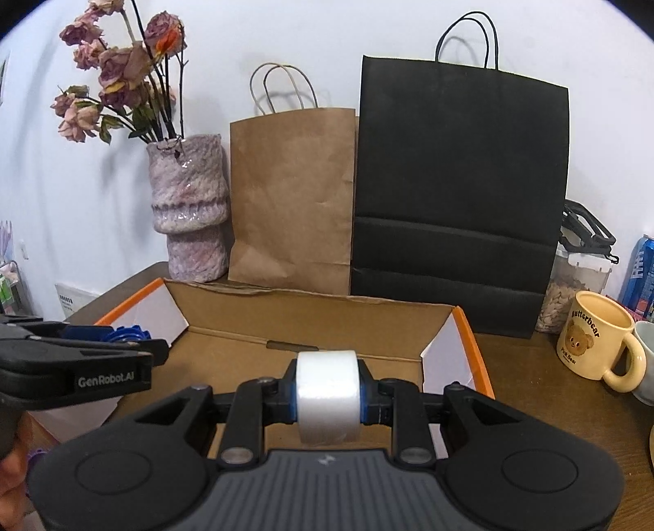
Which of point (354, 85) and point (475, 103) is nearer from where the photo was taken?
point (475, 103)

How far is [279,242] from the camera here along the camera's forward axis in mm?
437

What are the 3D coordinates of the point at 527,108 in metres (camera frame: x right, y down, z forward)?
(0.221, -0.209, 0.235)

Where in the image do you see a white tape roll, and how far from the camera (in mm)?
(328, 402), 100 mm

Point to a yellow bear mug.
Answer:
(597, 343)

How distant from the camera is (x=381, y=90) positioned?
28.3 centimetres

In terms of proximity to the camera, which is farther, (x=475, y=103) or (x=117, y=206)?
(x=117, y=206)

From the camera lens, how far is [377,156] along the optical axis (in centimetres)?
31.6

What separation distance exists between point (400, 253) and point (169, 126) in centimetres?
39.9

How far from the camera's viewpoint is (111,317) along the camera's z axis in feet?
0.803

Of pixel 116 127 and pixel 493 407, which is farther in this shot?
pixel 116 127

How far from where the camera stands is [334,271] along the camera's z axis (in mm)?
423

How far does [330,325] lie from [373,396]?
210 millimetres

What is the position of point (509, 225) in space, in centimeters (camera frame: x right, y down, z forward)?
(20.9, -8.1, 29.9)

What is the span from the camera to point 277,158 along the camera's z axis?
398 millimetres

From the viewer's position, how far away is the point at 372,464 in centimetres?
5.4

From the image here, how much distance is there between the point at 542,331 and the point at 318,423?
1.294 ft

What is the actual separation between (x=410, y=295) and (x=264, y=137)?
1.000ft

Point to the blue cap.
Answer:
(123,337)

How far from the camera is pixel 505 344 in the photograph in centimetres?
33.4
